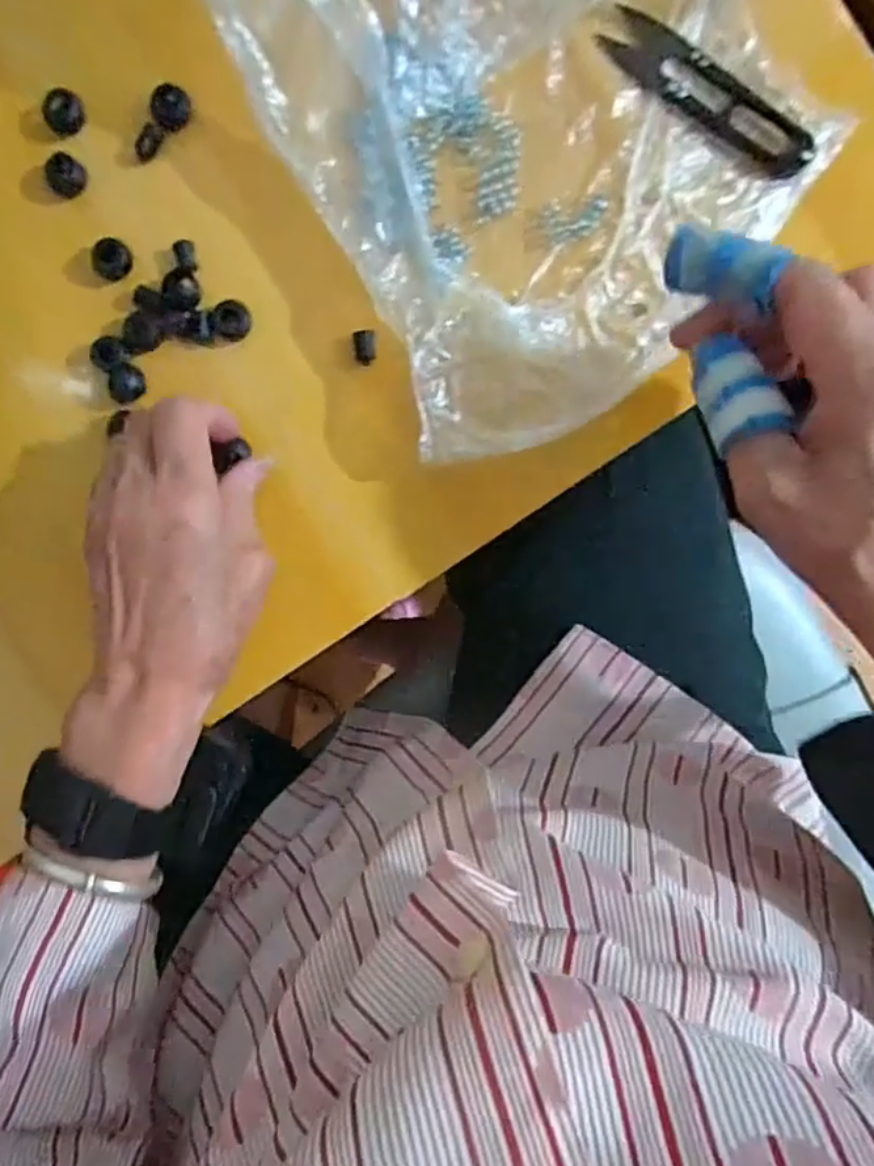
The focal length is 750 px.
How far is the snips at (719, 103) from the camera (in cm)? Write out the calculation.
Opposite edges: (613, 14), (811, 161)
Physical size ≈ 10.5 cm
Apparent size = √((811 - 613)² + (161 - 14)²) = 247 px
Depth = focal length · physical size / apparent size = 750 · 10.5 / 247 = 31.9 cm
